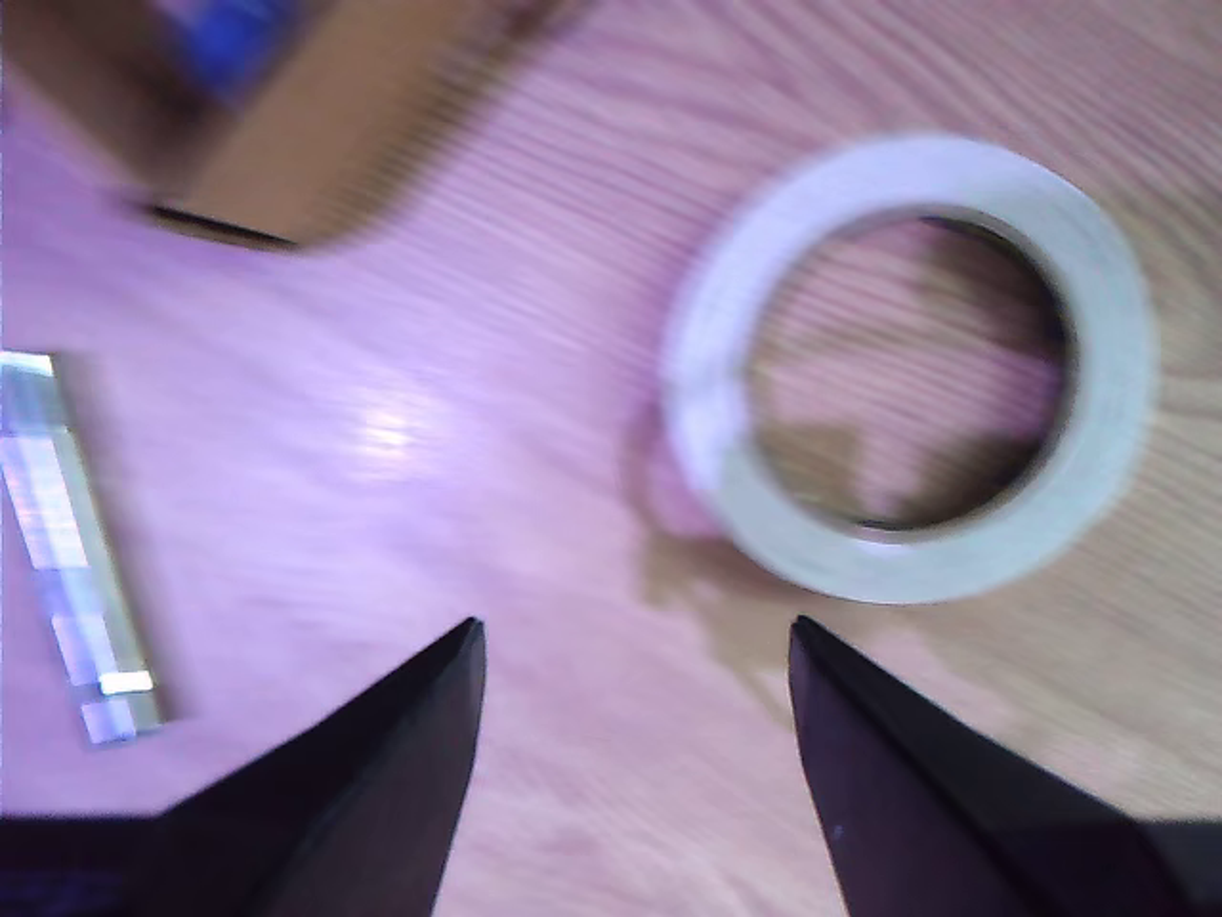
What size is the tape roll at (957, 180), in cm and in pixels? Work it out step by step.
Real size ≈ 12.3 cm
Edge pixels: (665, 369), (1156, 369)
Size in pixels = 1156 - 665 = 491 px
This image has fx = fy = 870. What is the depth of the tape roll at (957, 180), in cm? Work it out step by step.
Depth = focal length · real size / size in pixels = 870 · 12.3 / 491 = 21.8 cm
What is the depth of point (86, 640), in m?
0.235
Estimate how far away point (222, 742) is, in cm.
25.0
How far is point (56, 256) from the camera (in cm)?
24.2
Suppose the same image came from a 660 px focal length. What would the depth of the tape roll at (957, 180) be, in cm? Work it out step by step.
Depth = focal length · real size / size in pixels = 660 · 12.3 / 491 = 16.5 cm
